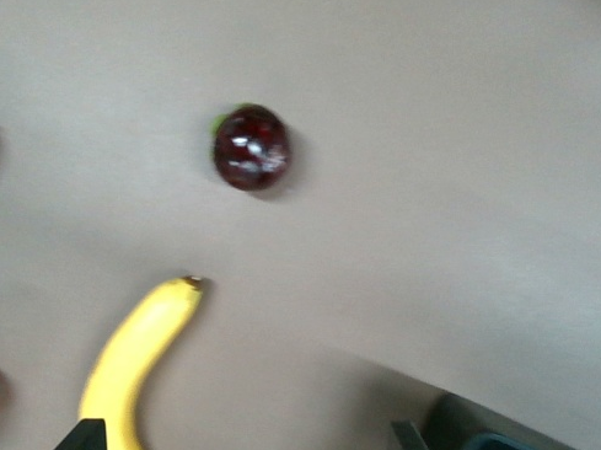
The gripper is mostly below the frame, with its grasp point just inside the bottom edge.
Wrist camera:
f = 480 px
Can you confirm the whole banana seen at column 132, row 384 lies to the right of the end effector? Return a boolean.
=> False
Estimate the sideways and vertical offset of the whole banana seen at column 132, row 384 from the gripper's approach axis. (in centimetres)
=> Left by 10.3 centimetres / down by 4.8 centimetres
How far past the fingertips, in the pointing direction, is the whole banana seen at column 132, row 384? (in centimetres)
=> 20.2 centimetres
